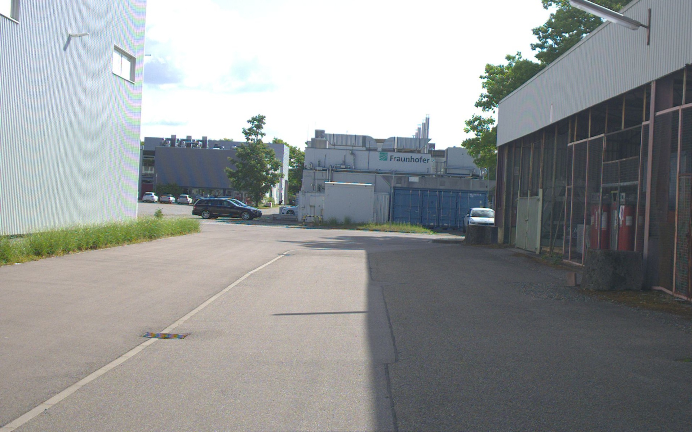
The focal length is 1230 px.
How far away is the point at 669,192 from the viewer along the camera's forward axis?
22460 mm

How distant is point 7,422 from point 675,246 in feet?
52.7

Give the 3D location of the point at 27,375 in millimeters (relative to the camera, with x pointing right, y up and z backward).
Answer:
(-2704, -1394, -10555)

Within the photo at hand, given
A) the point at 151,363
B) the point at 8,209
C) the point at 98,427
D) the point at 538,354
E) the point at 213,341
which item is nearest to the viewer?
the point at 98,427

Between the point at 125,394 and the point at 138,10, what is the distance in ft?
122

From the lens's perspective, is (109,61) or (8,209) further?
(109,61)

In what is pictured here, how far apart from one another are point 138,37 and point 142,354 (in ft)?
114

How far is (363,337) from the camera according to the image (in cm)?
1417

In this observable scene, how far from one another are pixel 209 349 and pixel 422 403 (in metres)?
4.29

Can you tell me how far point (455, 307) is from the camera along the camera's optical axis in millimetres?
18640

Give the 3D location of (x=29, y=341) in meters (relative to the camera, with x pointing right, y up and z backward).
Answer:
(-3.28, -1.34, -12.87)

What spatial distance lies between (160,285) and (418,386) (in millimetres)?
11529

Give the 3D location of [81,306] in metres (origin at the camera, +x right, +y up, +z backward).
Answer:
(-3.54, -1.28, -16.68)

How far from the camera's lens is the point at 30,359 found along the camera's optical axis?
38.1 ft

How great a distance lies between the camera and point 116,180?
142 ft

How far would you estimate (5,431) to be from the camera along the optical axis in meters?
8.17

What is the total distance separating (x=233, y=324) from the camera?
15697mm

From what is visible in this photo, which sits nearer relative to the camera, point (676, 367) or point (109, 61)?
point (676, 367)

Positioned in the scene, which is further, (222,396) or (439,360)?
(439,360)

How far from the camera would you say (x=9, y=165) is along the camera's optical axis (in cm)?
3066

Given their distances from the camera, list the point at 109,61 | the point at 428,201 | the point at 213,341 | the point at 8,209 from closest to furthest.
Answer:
the point at 213,341 → the point at 8,209 → the point at 109,61 → the point at 428,201

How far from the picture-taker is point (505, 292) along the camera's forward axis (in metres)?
22.0

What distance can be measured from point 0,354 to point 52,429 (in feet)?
11.5
